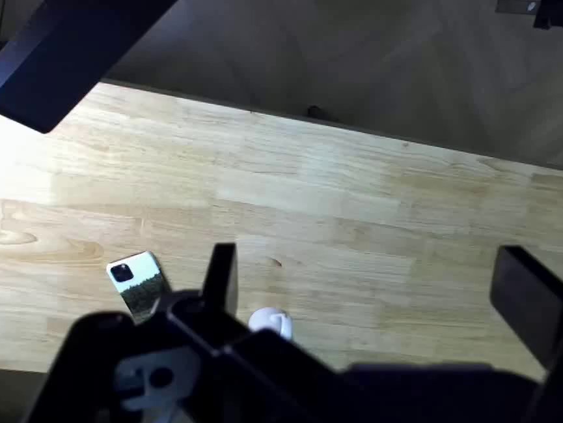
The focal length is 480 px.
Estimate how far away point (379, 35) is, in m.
1.341
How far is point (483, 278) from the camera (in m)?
0.821
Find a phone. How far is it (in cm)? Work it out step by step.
Location: (135, 273)
Edge pixels: (120, 294), (161, 272)
Apparent size = sqrt((161 - 120)^2 + (294 - 272)^2) = 47 px
True size ≈ 7.5 cm
Distance = focal length * true size / apparent size = 480 * 7.5 / 47 = 76.6 cm
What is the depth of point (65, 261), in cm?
73.1
